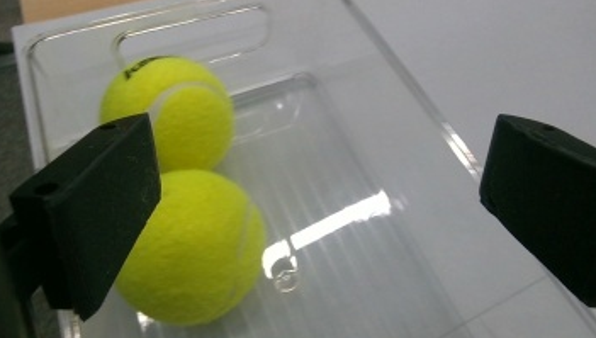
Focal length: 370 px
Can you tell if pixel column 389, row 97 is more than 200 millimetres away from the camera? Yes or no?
Yes
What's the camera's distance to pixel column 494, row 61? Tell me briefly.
About 290 millimetres from the camera.
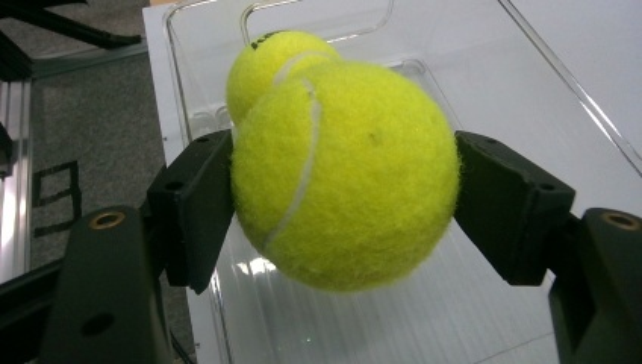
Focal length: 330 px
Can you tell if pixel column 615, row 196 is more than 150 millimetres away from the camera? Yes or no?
Yes
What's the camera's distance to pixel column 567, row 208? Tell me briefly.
About 74 millimetres from the camera.
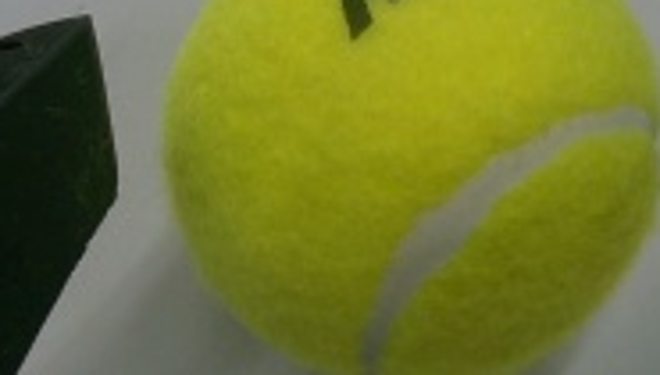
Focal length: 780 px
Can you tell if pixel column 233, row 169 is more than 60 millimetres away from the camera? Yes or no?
Yes
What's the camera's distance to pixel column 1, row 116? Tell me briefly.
About 77 millimetres from the camera.
